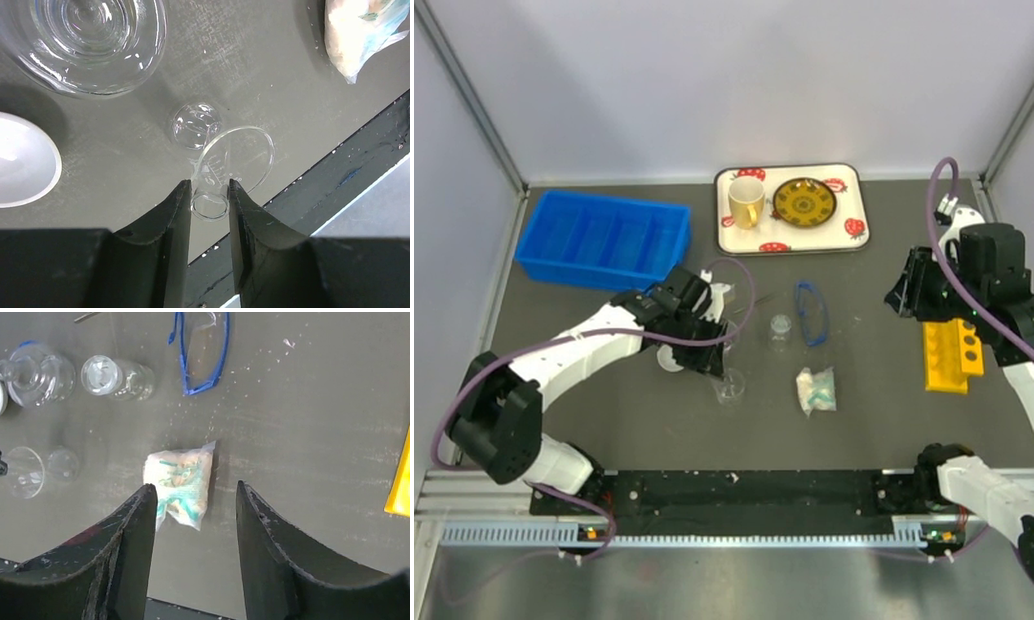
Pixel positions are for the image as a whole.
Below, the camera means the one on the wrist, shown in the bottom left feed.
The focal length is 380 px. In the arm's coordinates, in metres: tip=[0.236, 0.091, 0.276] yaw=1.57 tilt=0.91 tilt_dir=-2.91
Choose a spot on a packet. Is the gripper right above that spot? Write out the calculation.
Packet: pixel (177, 471)
Spot straight below the gripper: (271, 461)
Error right in the image ≈ -0.098 m
Error up in the image ≈ -0.011 m
Image right, in the arm's axes = (cos(yaw), sin(yaw)) = (cos(1.57), sin(1.57)) = (0.001, 1.000)
Image up, in the arm's axes = (-sin(yaw), cos(yaw)) = (-1.000, 0.001)
Move = error right × image right + error up × image up = -0.098 × (0.001, 1.000) + (-0.011) × (-1.000, 0.001) = (0.011, -0.098) m
New position = tip + move = (0.236, 0.091) + (0.011, -0.098) = (0.247, -0.007) m
Length of the move = √(0.011² + (-0.098)²) = 0.099 m
Lined up (within 0.02 m)? 0.099 ≥ 0.02, so no
